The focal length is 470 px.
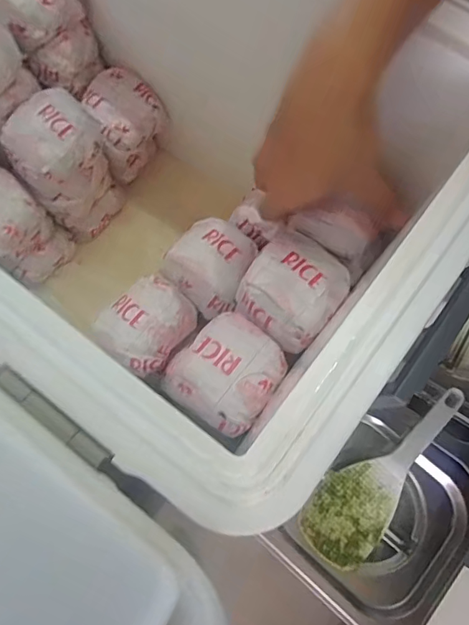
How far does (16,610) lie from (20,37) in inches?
27.20

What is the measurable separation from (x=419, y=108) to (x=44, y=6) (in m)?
0.333

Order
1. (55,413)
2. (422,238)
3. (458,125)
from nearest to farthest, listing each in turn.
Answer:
(55,413)
(422,238)
(458,125)

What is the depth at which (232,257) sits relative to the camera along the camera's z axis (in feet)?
1.305

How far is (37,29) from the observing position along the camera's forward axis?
1.401 ft

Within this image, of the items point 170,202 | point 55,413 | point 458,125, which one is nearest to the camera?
point 55,413

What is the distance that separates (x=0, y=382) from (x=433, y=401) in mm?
387

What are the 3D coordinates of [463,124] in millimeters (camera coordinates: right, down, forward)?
(146, -120, 303)

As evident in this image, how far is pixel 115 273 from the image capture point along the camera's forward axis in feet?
1.746

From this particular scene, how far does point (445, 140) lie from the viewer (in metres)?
0.317

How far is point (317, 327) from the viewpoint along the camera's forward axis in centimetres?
34.7

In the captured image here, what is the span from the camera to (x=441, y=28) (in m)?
0.276

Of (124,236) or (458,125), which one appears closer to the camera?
(458,125)

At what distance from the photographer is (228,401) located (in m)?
0.323

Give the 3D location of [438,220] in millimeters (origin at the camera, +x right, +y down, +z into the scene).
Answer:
(111, -50, 257)

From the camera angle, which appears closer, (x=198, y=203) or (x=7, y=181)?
(x=7, y=181)

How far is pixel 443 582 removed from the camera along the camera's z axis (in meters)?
0.395

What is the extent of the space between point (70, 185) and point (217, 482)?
0.354 meters

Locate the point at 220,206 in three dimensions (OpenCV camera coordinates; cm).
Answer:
(-1.7, -13.0, 58.7)

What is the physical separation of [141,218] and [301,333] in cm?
29.1

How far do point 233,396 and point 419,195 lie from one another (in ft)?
0.661

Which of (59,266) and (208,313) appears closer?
(208,313)

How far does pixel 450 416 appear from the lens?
431mm
